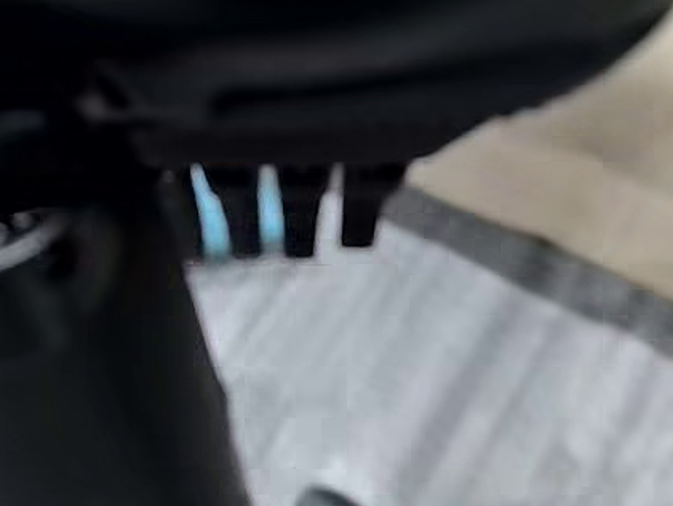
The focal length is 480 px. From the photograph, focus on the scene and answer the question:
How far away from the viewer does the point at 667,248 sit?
1.210 ft

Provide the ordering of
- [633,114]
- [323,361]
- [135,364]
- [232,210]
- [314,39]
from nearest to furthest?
1. [314,39]
2. [135,364]
3. [232,210]
4. [633,114]
5. [323,361]

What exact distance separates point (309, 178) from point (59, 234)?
62mm

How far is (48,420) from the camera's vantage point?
0.226 ft

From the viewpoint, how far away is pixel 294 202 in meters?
0.12

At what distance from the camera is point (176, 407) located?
8.1 cm

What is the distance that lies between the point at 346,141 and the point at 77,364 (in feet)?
0.17

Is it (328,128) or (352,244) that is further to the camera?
(352,244)

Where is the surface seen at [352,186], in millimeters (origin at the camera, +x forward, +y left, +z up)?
(113, -4, 15)

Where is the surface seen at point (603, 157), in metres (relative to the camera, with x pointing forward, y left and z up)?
(0.323, -0.168, 0.060)

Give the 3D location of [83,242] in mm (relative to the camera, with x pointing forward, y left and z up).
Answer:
(63, 35, 1)

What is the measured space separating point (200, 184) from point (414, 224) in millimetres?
519

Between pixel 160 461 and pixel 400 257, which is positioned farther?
pixel 400 257

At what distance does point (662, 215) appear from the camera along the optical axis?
339 mm

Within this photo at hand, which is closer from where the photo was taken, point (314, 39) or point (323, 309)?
point (314, 39)

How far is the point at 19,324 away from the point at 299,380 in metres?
0.54

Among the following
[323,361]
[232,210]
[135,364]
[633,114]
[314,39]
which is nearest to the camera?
[314,39]

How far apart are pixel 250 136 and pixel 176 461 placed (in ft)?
0.19

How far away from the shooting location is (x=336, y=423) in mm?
559

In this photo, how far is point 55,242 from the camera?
0.201 ft

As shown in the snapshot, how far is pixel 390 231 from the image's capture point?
24.80 inches

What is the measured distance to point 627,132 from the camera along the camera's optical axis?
293 millimetres
